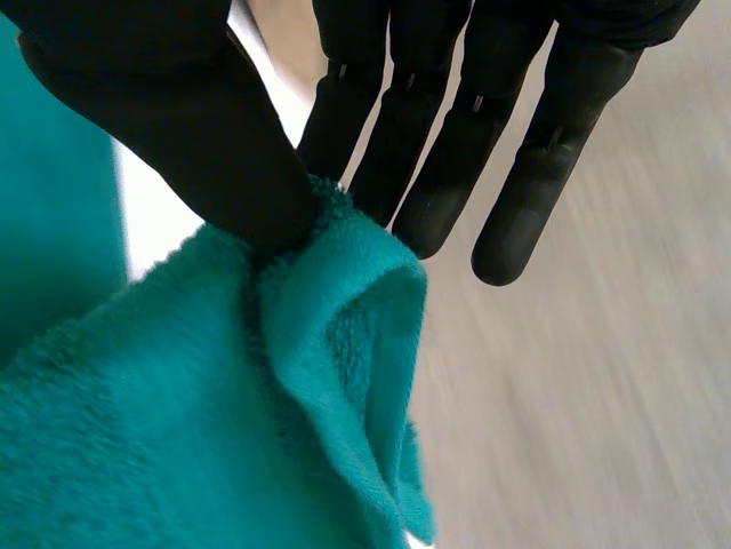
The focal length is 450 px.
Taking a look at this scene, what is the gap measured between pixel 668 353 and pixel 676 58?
38.2 cm

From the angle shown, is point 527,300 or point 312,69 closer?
point 527,300

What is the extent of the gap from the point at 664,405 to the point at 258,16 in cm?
68.2

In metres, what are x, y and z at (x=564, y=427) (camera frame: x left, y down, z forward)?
(-0.258, 0.198, 0.567)

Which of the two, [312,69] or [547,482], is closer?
[547,482]

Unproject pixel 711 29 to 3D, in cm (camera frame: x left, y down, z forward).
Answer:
(-44.8, -30.9, 57.3)

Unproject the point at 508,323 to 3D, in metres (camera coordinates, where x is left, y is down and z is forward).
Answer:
(-0.200, 0.071, 0.612)

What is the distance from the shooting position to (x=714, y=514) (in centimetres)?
49.9

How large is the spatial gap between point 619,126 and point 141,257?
60.6 cm

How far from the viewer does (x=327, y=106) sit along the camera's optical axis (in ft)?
0.43

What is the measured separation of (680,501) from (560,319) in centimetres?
23.9

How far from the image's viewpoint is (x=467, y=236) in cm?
65.1

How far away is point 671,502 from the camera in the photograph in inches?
20.27

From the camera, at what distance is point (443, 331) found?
643 millimetres

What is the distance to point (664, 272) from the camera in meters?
0.55

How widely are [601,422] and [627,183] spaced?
0.31 m

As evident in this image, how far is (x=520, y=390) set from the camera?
593mm

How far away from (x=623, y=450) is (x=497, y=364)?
0.573 ft

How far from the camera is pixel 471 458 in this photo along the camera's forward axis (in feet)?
1.98

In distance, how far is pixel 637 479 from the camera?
1.738 ft
